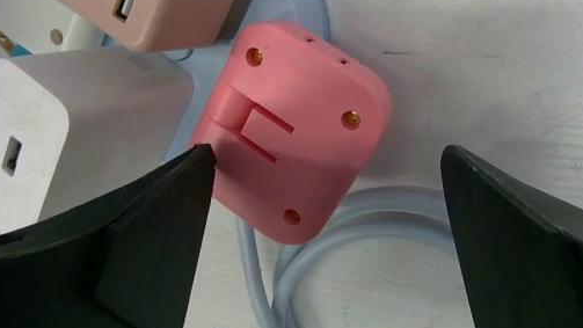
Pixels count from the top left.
Which half of the frame is the worse place to drop a tool that must not touch the white charger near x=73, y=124, right or left? left
Which side of the white charger would I tap, left or right as seen in the image, to move it closer to the pink square adapter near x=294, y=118? left
